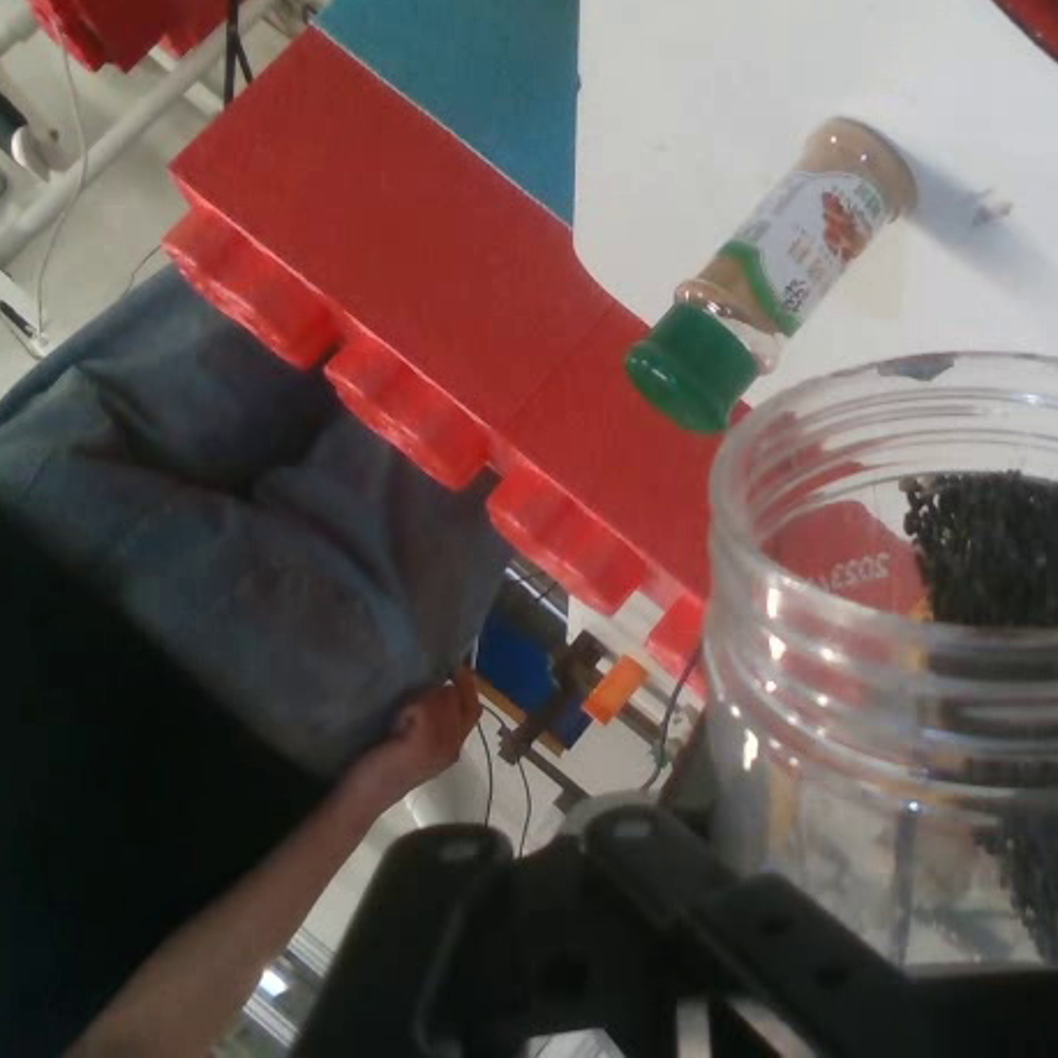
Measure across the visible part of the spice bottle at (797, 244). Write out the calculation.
Actual span ~ 10.3 cm
Opposite edges: (658, 408), (884, 142)
Apparent span = sqrt((884 - 658)**2 + (408 - 142)**2) = 349 px
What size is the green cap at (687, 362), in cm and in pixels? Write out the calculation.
Actual span ~ 3.2 cm
Opposite edges: (652, 330), (733, 406)
Apparent span = sqrt((733 - 652)**2 + (406 - 330)**2) = 111 px
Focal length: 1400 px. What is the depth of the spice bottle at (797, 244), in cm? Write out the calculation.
Depth = focal length * actual span / apparent span = 1400 * 10.3 / 349 = 41.3 cm
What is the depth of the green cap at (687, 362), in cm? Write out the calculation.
Depth = focal length * actual span / apparent span = 1400 * 3.2 / 111 = 40.4 cm
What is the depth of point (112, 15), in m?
2.241
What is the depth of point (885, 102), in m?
0.400
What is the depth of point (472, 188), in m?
0.975
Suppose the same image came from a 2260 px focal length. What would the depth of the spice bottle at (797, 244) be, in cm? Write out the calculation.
Depth = focal length * actual span / apparent span = 2260 * 10.3 / 349 = 66.7 cm
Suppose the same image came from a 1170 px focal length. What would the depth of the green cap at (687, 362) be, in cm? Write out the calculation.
Depth = focal length * actual span / apparent span = 1170 * 3.2 / 111 = 33.7 cm
